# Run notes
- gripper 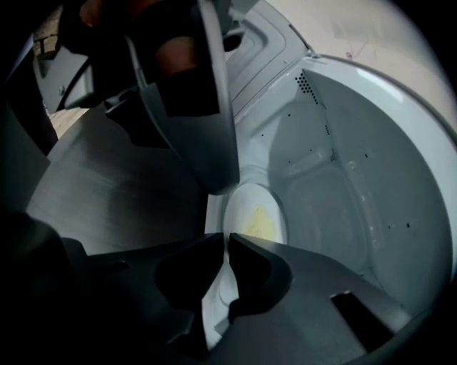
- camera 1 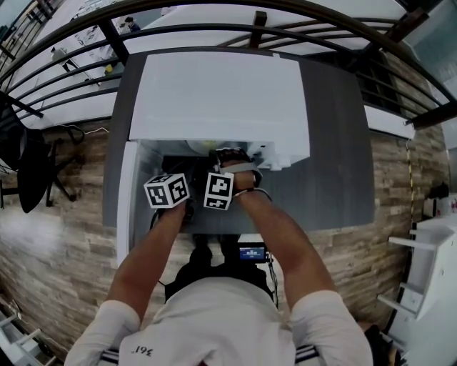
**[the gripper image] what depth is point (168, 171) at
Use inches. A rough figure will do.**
7

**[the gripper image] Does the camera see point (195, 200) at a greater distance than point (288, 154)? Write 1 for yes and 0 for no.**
0

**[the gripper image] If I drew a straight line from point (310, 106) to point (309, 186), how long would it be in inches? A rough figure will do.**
9

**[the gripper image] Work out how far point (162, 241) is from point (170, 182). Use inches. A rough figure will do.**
4

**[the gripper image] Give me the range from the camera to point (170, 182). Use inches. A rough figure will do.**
6

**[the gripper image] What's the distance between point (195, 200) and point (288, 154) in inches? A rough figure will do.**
10

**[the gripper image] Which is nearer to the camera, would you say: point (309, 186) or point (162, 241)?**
point (162, 241)

